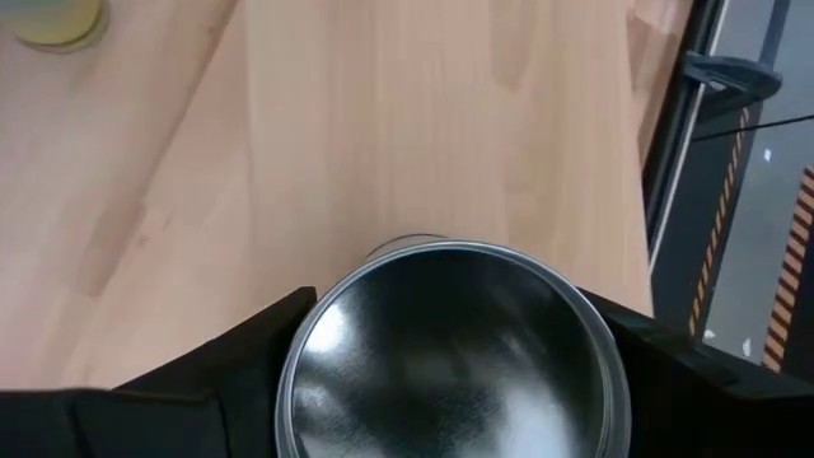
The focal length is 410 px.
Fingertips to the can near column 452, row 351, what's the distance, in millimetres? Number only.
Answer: 23
